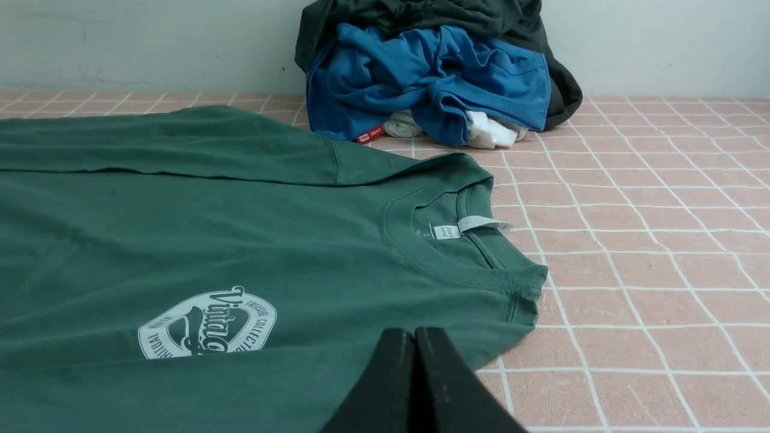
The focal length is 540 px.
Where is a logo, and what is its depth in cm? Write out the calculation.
Position in the image: (223, 320)
Opposite edges: (140, 327), (276, 315)
Size in pixels = sqrt((276 - 140)^2 + (327 - 315)^2) = 137 px
Real size: about 8.5 cm
Distance from the camera = focal length * real size / size in pixels = 540 * 8.5 / 137 = 33.5 cm
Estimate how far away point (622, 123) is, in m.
0.671
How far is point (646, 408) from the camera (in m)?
0.302
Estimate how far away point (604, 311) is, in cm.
37.1
